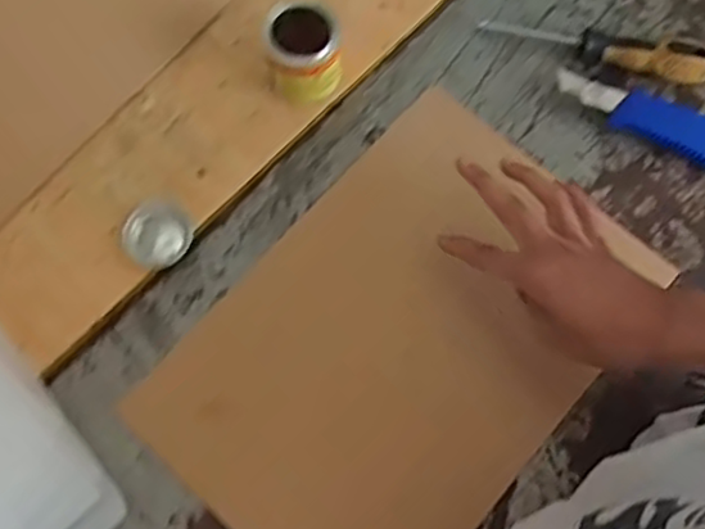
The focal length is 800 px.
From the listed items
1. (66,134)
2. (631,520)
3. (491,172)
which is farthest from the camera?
(66,134)

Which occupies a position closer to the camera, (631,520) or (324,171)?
(631,520)

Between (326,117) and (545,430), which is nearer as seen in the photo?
(545,430)

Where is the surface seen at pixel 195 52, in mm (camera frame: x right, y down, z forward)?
(-124, -168, 628)

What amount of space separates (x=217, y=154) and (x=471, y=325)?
0.747ft

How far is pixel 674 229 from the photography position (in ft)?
1.941

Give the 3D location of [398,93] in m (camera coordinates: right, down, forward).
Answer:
(0.036, -0.135, 0.627)

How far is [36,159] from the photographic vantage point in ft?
1.980

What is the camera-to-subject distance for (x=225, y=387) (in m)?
0.599

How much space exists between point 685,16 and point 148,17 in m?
0.432

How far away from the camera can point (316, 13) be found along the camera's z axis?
580mm

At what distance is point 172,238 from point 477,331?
230 mm

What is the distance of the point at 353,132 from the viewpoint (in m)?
0.621

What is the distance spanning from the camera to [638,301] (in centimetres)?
49.5

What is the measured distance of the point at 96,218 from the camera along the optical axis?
0.594m

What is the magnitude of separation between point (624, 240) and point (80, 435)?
40.3cm

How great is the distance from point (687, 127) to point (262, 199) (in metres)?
0.325

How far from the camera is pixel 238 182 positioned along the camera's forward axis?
1.959 ft

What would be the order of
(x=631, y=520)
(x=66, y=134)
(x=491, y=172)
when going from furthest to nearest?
(x=66, y=134)
(x=491, y=172)
(x=631, y=520)

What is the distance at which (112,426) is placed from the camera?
550 millimetres

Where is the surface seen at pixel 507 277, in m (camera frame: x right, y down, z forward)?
(0.101, 0.009, 0.524)

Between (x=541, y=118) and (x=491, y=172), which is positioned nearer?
(x=491, y=172)

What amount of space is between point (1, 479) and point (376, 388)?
25.8 cm
